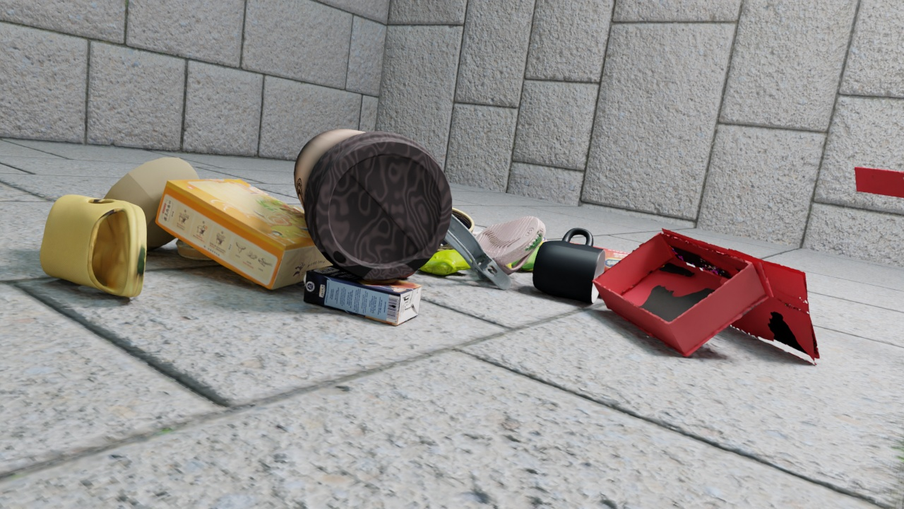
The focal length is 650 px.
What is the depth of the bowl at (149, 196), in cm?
89.0
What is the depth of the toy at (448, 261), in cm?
105.7
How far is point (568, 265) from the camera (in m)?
0.97
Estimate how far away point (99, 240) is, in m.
0.69
